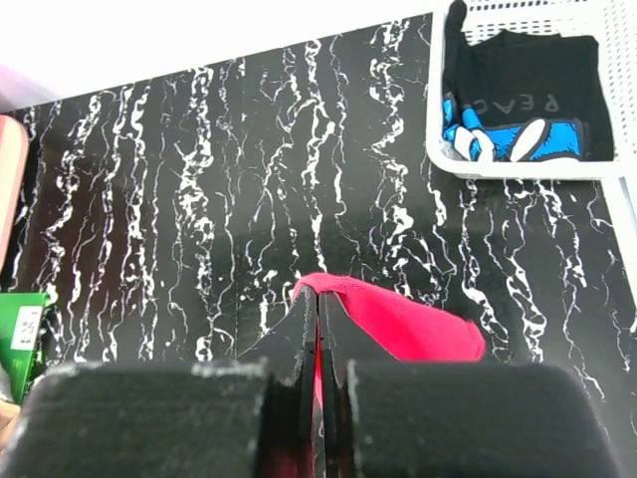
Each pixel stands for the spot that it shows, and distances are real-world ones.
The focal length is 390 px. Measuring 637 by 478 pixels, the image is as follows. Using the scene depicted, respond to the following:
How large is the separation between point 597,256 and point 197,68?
0.717 m

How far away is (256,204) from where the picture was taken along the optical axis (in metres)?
0.616

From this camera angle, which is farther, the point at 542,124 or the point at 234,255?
the point at 234,255

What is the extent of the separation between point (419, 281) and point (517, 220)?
5.97 inches

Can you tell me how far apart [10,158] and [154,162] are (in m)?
0.309

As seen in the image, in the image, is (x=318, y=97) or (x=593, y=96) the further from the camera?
(x=318, y=97)

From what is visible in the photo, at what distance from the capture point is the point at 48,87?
76.0 centimetres

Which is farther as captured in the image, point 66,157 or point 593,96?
point 66,157

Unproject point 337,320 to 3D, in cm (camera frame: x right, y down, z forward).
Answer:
(0.4, 2.1, 10.7)

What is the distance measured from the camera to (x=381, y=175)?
57.9 centimetres

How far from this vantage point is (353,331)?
3.88 inches

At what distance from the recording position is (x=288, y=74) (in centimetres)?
67.3

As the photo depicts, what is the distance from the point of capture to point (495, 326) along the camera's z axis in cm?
48.6

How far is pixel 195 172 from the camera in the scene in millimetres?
662

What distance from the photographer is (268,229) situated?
59.9 centimetres

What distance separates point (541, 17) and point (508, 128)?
0.208 m

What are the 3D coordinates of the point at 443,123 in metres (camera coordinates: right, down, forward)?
(0.151, -0.149, 0.487)
